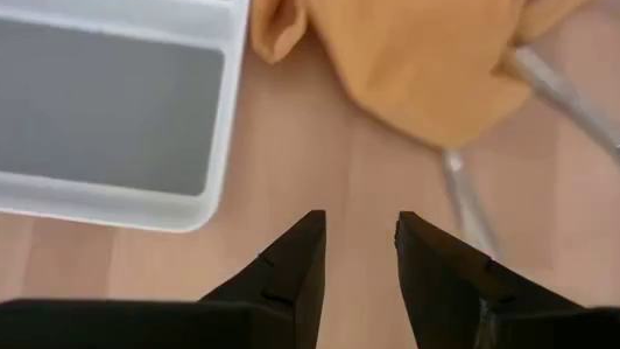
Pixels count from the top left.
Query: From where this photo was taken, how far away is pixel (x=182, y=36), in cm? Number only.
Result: 23.4
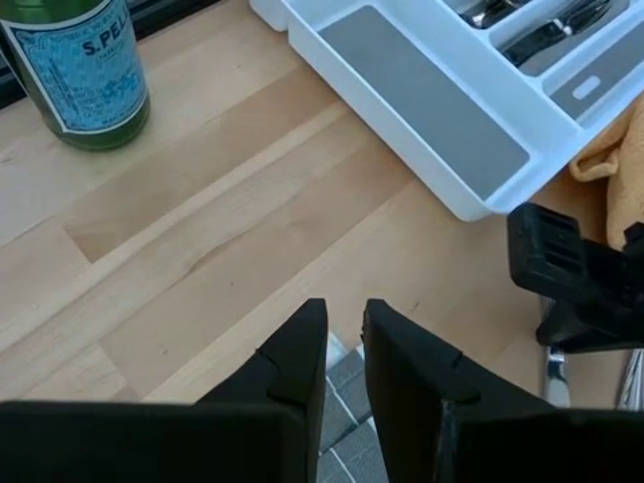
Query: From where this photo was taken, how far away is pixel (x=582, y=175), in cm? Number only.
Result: 35.6
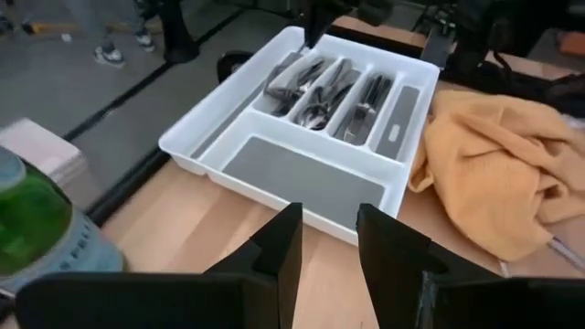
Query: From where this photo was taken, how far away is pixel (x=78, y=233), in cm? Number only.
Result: 22.5
